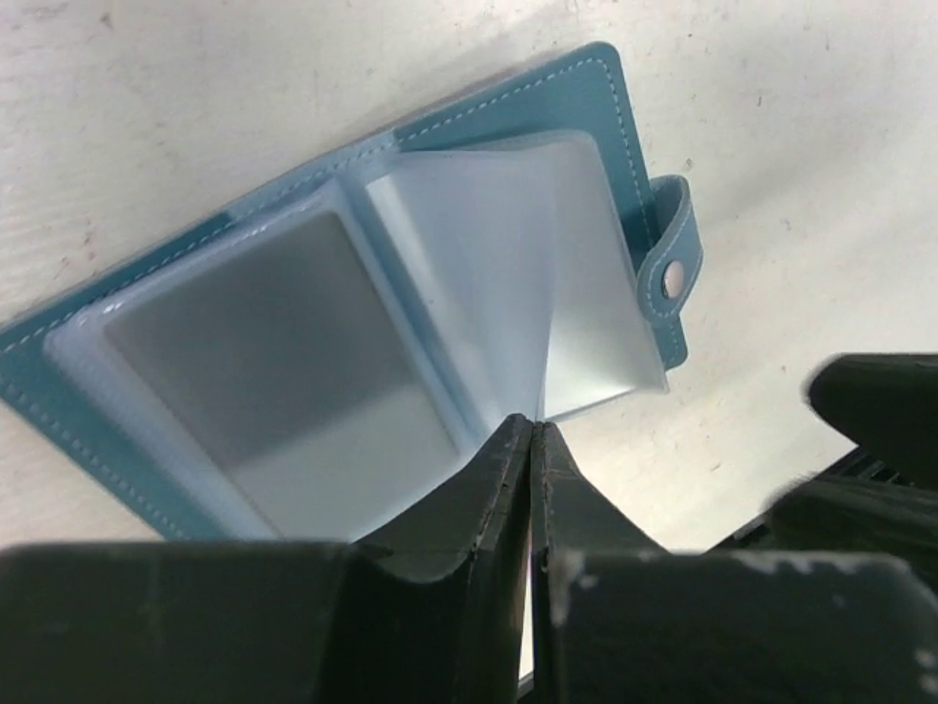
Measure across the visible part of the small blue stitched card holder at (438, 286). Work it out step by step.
Actual size ≈ 17.0 cm
Edge pixels: (85, 470), (684, 180)
Size in pixels = sqrt((684 - 85)^2 + (470 - 180)^2) = 666 px
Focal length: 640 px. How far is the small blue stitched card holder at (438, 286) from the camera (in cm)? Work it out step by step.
Distance = focal length * actual size / size in pixels = 640 * 17.0 / 666 = 16.3 cm
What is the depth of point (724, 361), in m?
0.277
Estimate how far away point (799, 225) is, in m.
0.270
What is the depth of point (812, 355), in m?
0.320
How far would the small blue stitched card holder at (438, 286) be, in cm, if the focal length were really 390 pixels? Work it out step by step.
Distance = focal length * actual size / size in pixels = 390 * 17.0 / 666 = 10.0 cm
